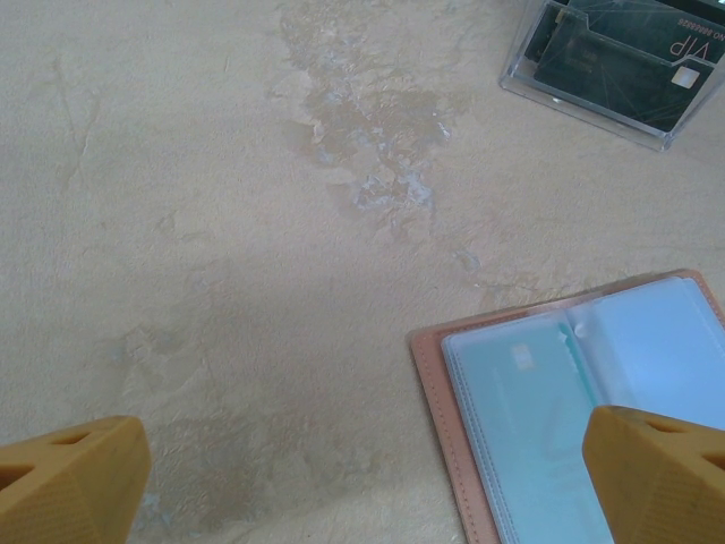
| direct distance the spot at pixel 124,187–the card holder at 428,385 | 17.0 centimetres |
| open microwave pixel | Not in frame |
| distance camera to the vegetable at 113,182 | No vegetable visible |
